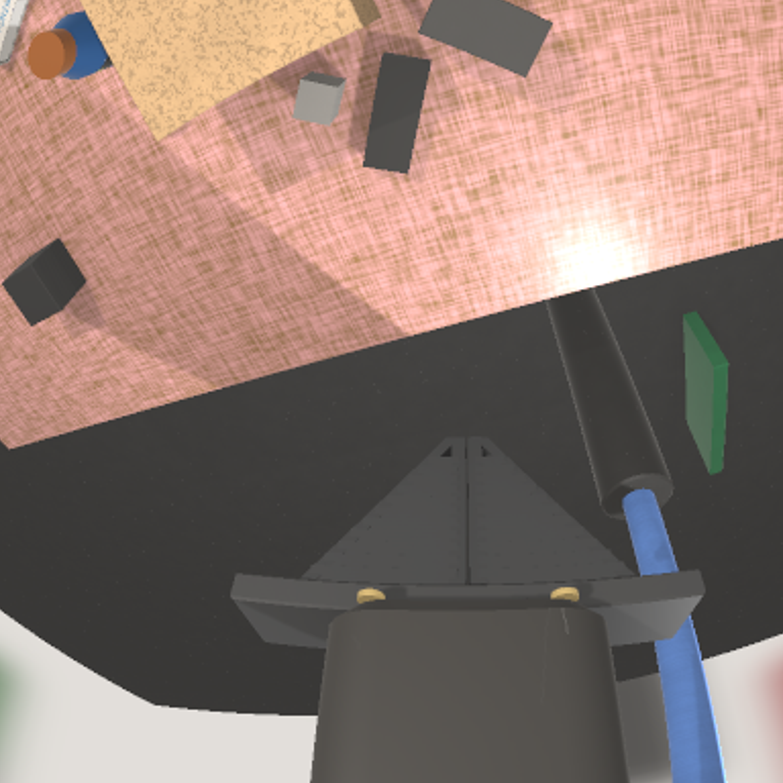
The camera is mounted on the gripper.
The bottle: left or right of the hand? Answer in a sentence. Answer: I'm going with left.
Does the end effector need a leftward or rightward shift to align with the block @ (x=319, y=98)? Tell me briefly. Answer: Left, as far as I can tell.
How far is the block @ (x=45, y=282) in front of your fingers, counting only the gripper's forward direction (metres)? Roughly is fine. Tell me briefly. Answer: Roughly 0.24 metres.
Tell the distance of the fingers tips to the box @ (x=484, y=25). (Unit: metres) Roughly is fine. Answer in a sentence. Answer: I estimate 0.26 metres.
